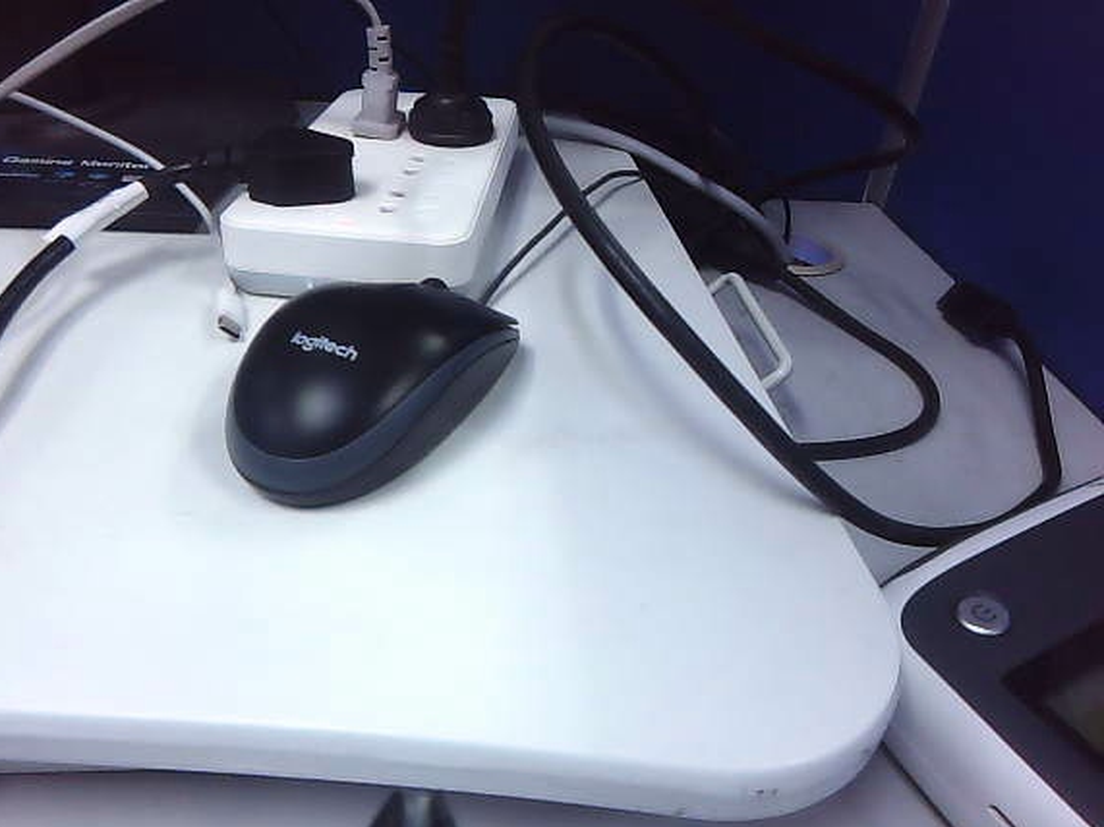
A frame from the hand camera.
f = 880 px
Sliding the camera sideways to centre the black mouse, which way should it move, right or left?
left
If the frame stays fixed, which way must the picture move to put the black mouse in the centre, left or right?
right
